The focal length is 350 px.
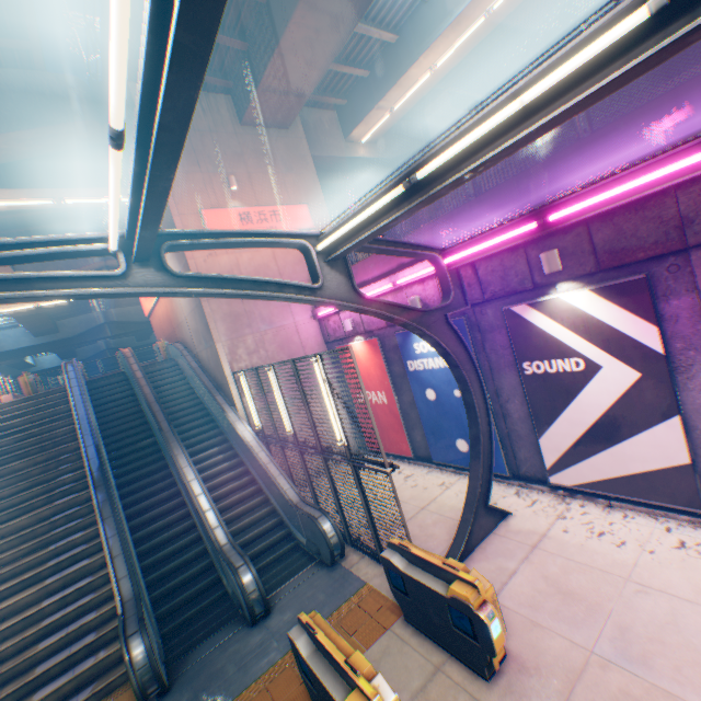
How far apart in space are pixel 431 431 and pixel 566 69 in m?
9.59

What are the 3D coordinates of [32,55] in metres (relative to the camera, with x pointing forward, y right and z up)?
(10.39, -9.43, 8.75)

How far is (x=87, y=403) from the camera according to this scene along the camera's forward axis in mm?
11578

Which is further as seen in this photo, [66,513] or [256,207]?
[256,207]

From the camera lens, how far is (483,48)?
16031 mm

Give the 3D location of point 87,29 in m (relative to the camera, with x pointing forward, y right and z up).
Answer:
(13.40, -10.07, 12.29)

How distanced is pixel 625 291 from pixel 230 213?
12.2m

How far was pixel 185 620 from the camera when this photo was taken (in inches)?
306

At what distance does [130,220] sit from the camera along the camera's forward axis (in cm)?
391

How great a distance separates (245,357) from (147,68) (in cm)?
1111

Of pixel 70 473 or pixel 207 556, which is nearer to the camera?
pixel 207 556

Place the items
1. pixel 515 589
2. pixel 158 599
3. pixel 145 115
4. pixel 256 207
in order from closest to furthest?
pixel 145 115 < pixel 515 589 < pixel 158 599 < pixel 256 207

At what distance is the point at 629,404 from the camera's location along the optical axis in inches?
259

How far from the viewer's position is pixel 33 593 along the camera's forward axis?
25.0 ft

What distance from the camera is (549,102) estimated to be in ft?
9.93

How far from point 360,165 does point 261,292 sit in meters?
15.9

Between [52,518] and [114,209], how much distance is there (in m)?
9.67

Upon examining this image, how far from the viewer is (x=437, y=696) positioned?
483cm

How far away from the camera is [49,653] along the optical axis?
6918mm

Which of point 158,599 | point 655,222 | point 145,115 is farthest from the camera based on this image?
point 158,599

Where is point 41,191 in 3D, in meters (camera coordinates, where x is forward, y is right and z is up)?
(11.50, -10.15, 5.23)

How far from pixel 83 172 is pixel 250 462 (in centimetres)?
1149
